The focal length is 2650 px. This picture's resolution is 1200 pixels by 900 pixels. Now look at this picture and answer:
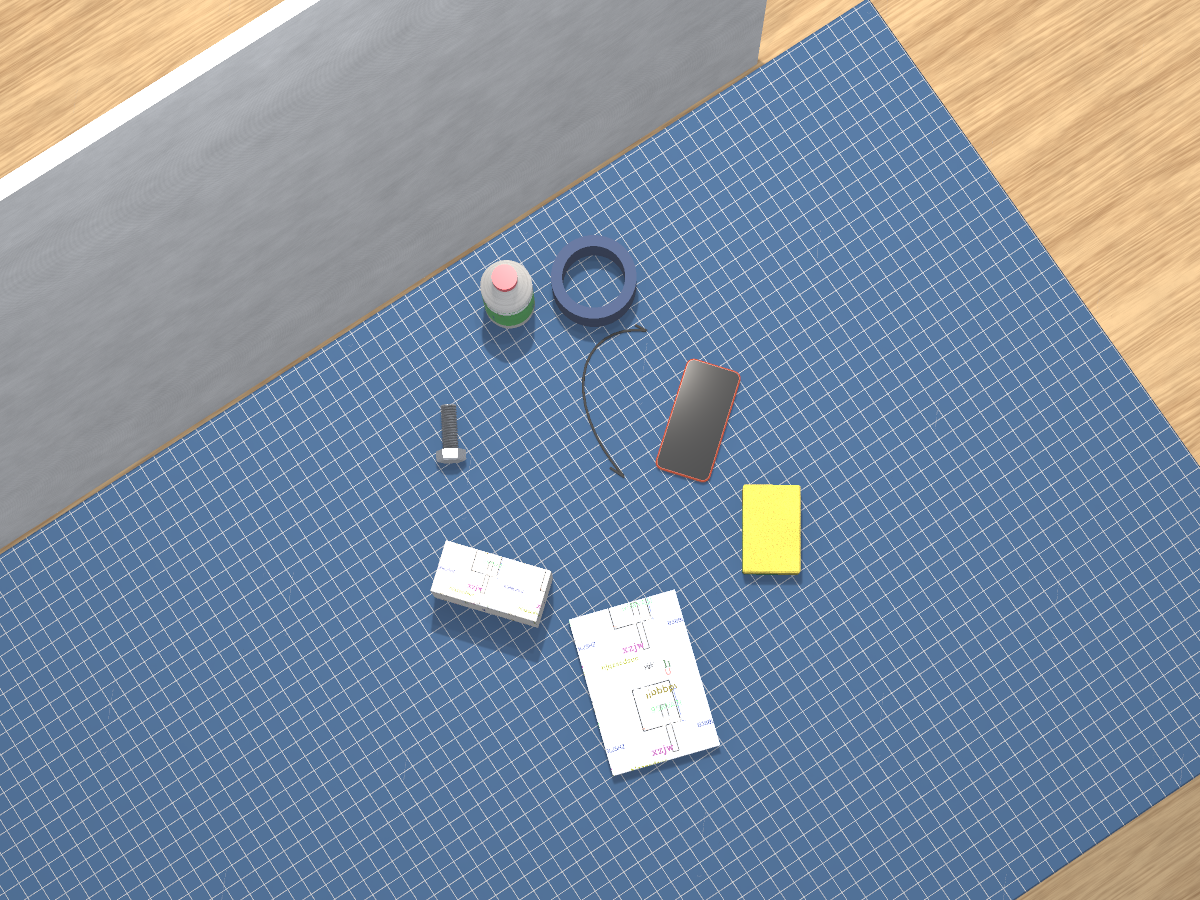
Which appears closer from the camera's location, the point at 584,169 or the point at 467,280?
the point at 467,280

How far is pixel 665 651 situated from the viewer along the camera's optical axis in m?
3.14

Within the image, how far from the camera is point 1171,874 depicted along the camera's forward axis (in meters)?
3.88

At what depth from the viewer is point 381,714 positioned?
10.327ft

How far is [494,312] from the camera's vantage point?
3153 mm

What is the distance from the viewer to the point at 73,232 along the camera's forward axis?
9.681ft

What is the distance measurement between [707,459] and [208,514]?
0.60 metres

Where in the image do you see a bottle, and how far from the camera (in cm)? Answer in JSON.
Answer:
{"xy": [507, 294], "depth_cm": 310.5}

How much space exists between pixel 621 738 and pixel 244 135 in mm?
826

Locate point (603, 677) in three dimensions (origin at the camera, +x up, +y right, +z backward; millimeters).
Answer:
(-269, 4, -3137)

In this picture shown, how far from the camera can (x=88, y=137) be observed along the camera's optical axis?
274.8cm

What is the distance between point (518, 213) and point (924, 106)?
0.94 meters

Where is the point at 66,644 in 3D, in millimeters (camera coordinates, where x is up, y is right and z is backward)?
(-232, -637, -3166)

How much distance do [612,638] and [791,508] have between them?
0.864 feet

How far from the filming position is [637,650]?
10.308 ft

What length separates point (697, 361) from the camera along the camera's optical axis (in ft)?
10.52

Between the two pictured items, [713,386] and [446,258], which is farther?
[446,258]
